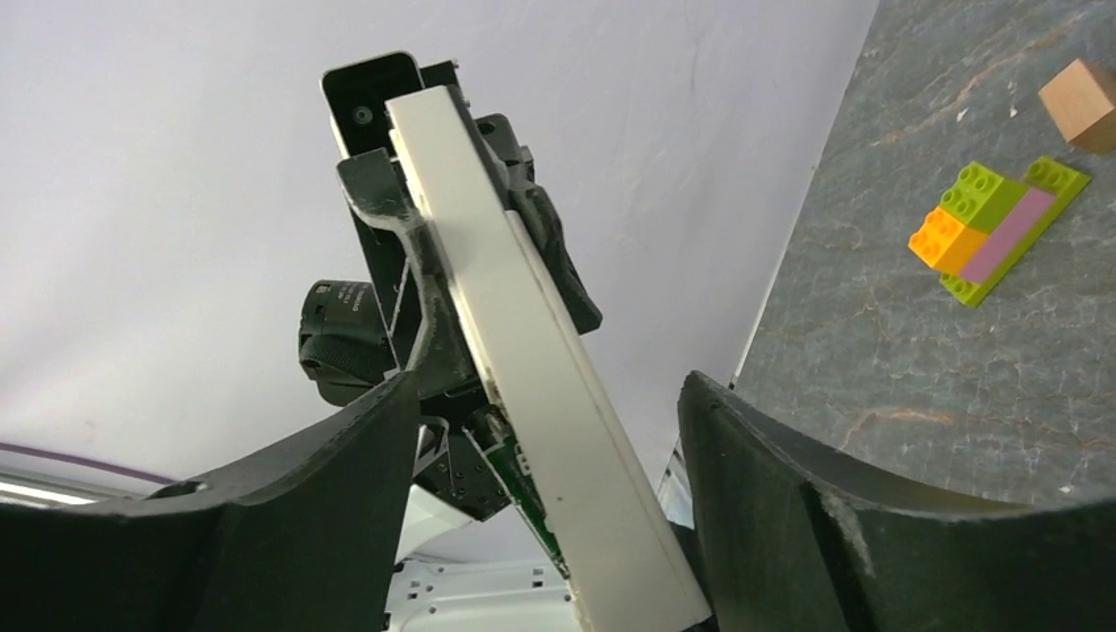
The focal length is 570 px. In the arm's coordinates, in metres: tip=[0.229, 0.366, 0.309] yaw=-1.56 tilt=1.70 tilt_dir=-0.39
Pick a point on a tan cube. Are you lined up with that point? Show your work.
Tan cube: at (1079, 92)
Where the gripper would land if lowered straight down: right of the image
Error right in the image ≈ 0.147 m (measured parallel to the ground, though from here the point appears left of the landing spot)
Error up in the image ≈ 0.218 m
Image right, in the arm's axes = (cos(yaw), sin(yaw)) = (cos(-1.56), sin(-1.56)) = (0.011, -1.000)
Image up, in the arm's axes = (-sin(yaw), cos(yaw)) = (1.000, 0.011)
Move = error right × image right + error up × image up = 0.147 × (0.011, -1.000) + 0.218 × (1.000, 0.011) = (0.220, -0.145) m
Goal = tip + move = (0.229, 0.366) + (0.220, -0.145) = (0.449, 0.221) m
Length of the move = √(0.220² + (-0.145)²) = 0.263 m
Lined up (within 0.02 m)? 0.263 ≥ 0.02, so no
